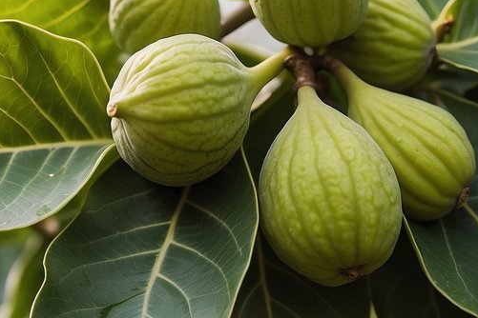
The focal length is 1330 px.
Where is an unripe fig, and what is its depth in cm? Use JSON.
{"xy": [327, 196], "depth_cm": 37.8}
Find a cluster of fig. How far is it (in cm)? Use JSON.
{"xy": [320, 144], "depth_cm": 38.7}
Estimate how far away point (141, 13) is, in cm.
41.7
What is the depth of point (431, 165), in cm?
40.0
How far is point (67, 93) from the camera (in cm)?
41.3
